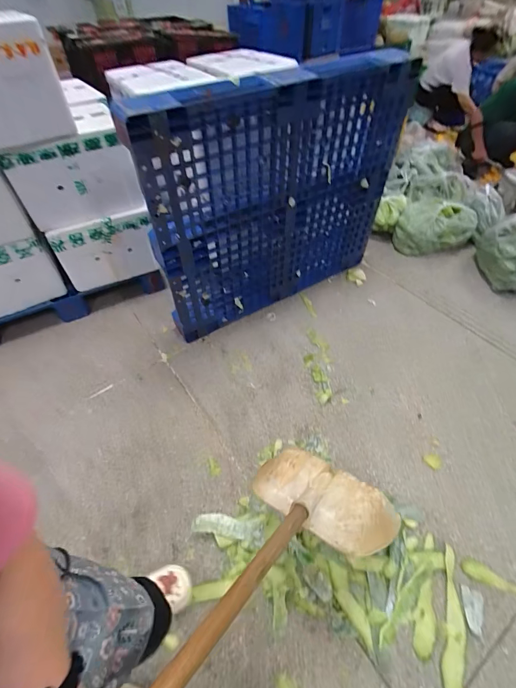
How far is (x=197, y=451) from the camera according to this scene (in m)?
1.289

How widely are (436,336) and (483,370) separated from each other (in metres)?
0.252

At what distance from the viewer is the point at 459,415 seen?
1366 millimetres

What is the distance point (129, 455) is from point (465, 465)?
128.7cm

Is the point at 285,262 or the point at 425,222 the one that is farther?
the point at 425,222

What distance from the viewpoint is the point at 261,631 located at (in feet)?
3.106

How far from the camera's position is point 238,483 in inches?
47.51

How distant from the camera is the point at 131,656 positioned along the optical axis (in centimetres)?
50.1

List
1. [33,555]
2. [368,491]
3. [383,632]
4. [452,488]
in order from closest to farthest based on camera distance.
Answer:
[33,555] → [368,491] → [383,632] → [452,488]

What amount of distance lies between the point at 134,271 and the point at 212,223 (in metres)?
0.622

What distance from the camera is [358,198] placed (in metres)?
1.646

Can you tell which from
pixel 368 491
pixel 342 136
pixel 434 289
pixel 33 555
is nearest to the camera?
pixel 33 555

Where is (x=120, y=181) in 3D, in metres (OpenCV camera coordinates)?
(-0.569, -0.671, 1.360)

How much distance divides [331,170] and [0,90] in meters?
1.189

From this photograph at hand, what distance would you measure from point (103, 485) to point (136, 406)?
0.323 metres

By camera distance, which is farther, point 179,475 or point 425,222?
point 425,222

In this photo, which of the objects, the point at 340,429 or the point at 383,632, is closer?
the point at 383,632

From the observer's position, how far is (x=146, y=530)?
111.6cm

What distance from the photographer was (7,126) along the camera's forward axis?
3.611 feet

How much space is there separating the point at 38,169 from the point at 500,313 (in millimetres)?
2223

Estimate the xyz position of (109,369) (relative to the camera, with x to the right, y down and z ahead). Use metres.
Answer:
(-0.691, 0.117, 1.532)

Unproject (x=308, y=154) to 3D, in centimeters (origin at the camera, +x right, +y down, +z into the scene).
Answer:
(19.7, -73.8, 128.2)

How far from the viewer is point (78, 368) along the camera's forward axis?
1551 millimetres
